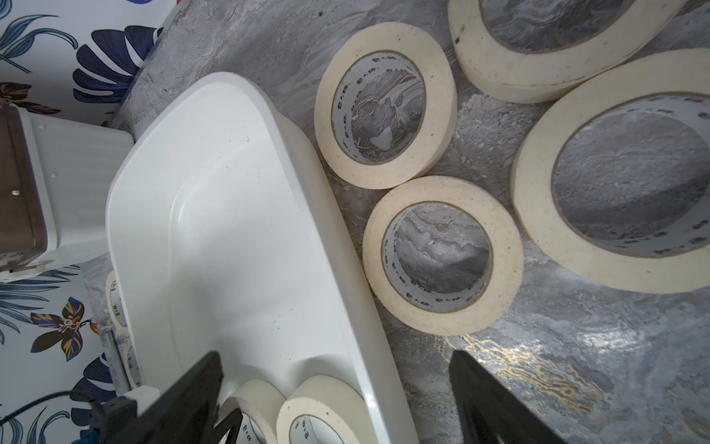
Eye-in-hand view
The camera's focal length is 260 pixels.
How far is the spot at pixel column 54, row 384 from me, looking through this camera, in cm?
57.1cm.
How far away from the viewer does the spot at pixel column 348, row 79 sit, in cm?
22.3cm.
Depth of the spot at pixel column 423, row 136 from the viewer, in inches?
7.7in.
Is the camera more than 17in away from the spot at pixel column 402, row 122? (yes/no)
No.
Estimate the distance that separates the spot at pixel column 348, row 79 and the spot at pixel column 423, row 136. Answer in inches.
3.3in.
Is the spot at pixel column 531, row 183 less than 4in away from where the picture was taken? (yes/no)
No.
